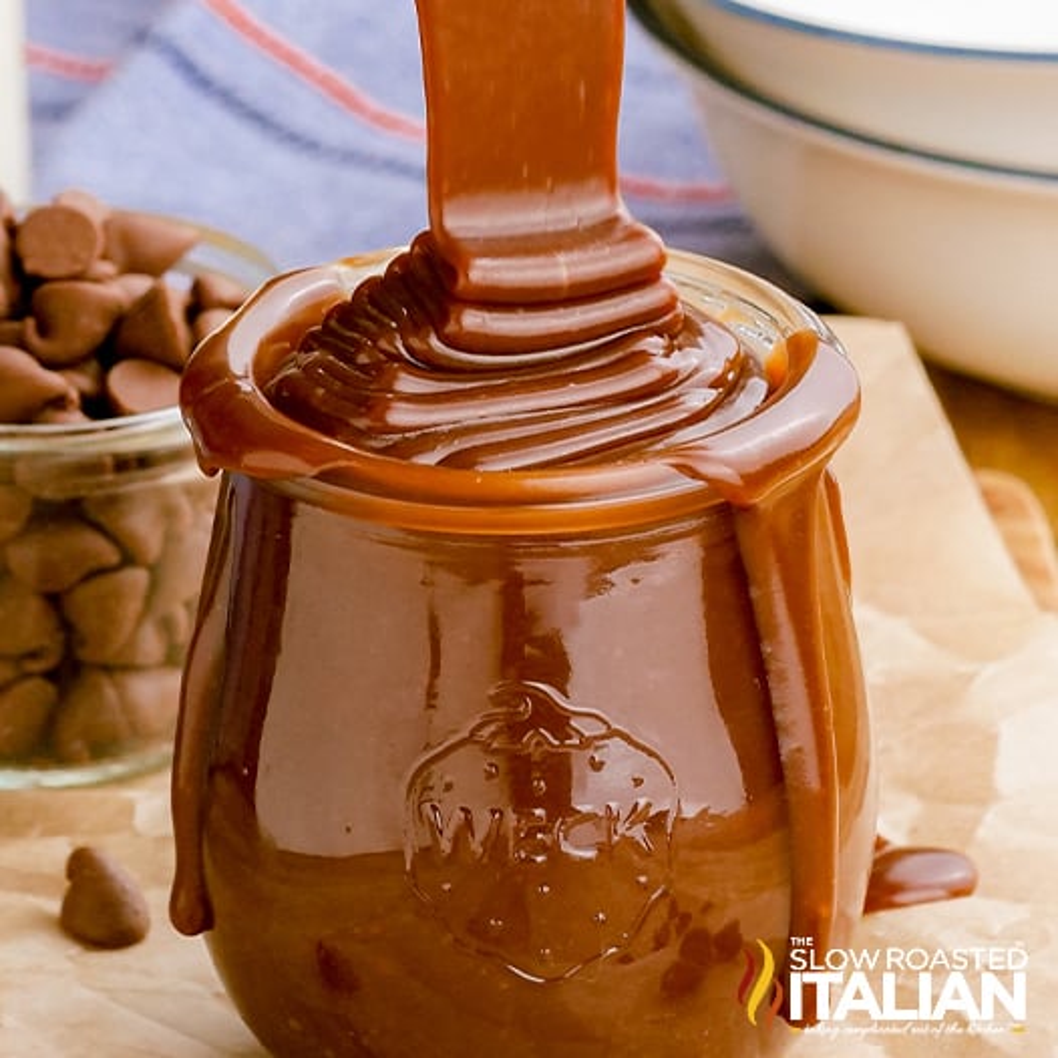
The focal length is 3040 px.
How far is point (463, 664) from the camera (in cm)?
29.8
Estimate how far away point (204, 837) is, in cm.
32.1
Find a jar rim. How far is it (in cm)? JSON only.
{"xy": [497, 491], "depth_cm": 29.1}
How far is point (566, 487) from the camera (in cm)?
29.2
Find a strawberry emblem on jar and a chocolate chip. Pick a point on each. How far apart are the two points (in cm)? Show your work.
Strawberry emblem on jar: pixel (542, 831), depth ≈ 29.9 cm
Chocolate chip: pixel (103, 902), depth ≈ 36.3 cm
Difference across the image ≈ 5.4 cm
Depth difference = 36.3 − 29.9 = 6.4 cm
Total distance = √(difference across the image² + depth difference²) = √(5.4² + 6.4²) = 8.4 cm
